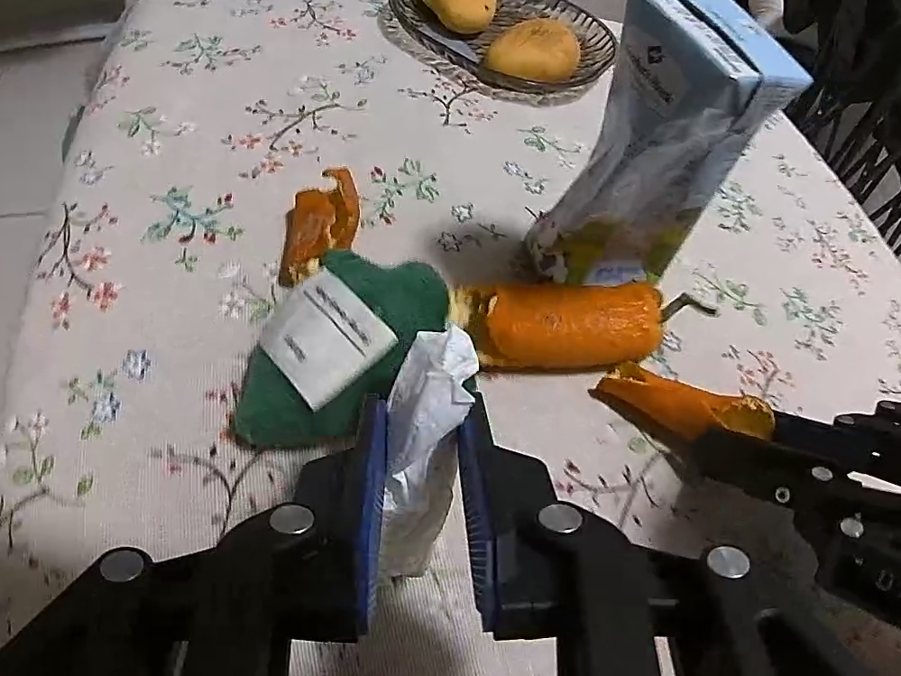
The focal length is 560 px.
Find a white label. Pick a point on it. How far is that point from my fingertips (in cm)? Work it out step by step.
Where the fingertips would meet: pixel (414, 419), depth ≈ 13.1 cm
White label: pixel (327, 363), depth ≈ 15.0 cm
Ahead = object depth - fingertip depth = 15.0 - 13.1 = 1.9 cm
Right of the fingertips ≈ -2.4 cm
Down from the fingertips ≈ -1.0 cm
Distance = √(ahead² + right² + down²) = √(1.9² + (-2.4)² + (-1.0)²) = 3.2 cm
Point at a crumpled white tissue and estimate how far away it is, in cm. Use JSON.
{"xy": [429, 433], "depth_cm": 11.5}
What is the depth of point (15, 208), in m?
0.729
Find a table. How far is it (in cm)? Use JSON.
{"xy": [237, 109], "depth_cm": 25.2}
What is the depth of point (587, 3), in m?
1.211
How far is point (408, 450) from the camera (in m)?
0.117
